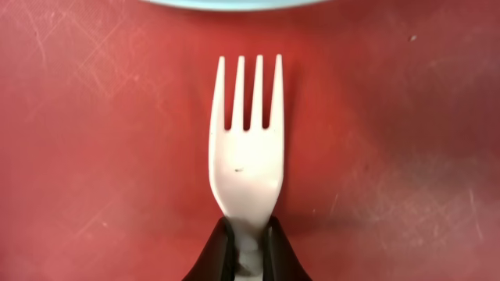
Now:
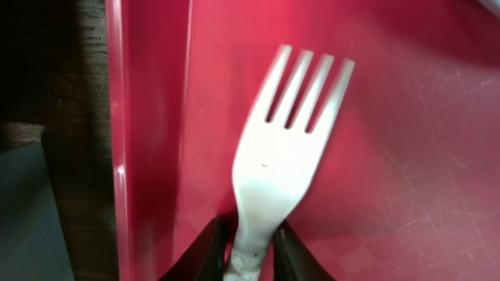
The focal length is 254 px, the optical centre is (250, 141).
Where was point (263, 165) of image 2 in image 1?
moved
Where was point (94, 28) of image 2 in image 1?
out of view
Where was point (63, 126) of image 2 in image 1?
out of view
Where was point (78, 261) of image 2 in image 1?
out of view
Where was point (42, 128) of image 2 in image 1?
out of view
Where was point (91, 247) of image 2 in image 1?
out of view
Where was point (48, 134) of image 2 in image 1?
out of view
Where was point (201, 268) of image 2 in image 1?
on the gripper
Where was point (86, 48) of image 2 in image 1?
out of view
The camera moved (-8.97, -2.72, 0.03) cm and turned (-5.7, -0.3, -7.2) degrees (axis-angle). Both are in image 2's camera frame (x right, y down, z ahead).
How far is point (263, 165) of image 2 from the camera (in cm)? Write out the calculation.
In image 1: it moved, so can't triangulate
Depth ≈ 8.3 cm
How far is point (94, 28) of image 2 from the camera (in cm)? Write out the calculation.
In image 1: out of view, so can't triangulate
Depth ≈ 7.4 cm
